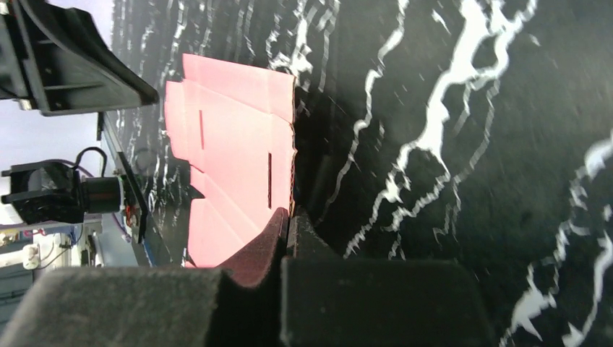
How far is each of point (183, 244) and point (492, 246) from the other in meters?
0.321

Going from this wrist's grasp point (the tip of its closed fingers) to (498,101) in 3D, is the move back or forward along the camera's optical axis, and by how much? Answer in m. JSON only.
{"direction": "back", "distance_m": 0.040}

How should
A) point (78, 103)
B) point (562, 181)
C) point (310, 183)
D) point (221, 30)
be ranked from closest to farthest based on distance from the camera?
point (562, 181)
point (310, 183)
point (221, 30)
point (78, 103)

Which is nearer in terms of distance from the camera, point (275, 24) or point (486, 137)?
point (486, 137)

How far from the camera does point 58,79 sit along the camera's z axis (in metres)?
0.275

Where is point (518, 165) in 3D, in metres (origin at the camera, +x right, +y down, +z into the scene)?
(0.072, -0.004, 0.106)

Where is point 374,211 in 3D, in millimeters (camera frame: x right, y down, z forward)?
(32, 17, 152)

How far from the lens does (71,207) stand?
46.4 centimetres

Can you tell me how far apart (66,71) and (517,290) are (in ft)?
1.171

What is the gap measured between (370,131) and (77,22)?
1.008 ft

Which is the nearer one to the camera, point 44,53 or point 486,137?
point 486,137

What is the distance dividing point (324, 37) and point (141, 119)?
0.393 metres

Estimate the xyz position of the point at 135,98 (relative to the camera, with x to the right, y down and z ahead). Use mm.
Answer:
(-161, -73, 292)

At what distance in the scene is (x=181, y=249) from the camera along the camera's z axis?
0.358m

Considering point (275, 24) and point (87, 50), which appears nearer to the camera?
point (275, 24)

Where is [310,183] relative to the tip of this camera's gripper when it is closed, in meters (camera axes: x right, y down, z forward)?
(0.010, -0.014, 0.036)

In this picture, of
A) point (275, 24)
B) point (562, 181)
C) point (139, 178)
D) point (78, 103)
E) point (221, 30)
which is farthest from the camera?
point (139, 178)

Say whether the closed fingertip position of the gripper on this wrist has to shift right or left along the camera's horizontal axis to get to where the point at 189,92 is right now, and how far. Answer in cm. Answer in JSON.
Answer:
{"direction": "left", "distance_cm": 11.0}

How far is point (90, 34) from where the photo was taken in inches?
11.57

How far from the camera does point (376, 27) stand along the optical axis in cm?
14.6

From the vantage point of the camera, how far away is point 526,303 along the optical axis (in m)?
0.105

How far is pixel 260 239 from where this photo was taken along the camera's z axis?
100 mm

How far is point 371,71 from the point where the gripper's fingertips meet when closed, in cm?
7.8

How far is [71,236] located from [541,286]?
1.306 meters

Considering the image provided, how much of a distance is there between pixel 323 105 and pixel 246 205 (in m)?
0.099

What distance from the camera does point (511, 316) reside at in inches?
4.28

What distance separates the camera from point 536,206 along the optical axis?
0.102 meters
